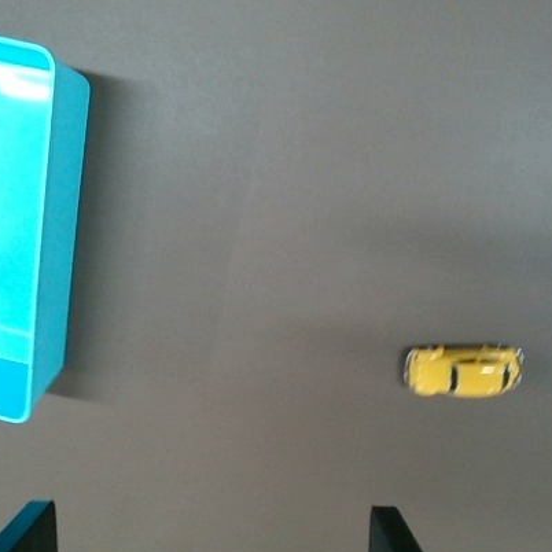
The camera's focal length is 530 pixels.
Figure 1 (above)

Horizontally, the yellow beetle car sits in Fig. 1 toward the right.
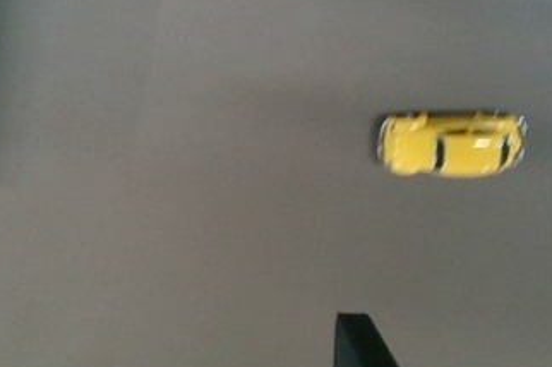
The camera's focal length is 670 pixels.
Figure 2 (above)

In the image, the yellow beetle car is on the right.
